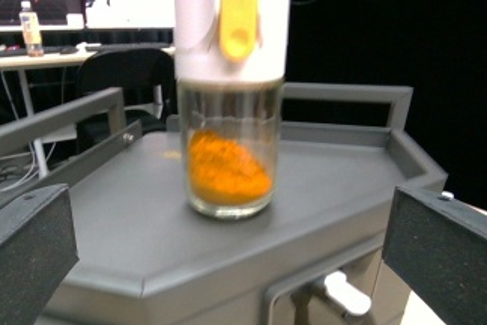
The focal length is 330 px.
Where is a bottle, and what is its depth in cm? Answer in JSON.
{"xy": [229, 39], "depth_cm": 14.2}
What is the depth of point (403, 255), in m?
0.089
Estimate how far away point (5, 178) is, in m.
1.977
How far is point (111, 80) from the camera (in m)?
1.438
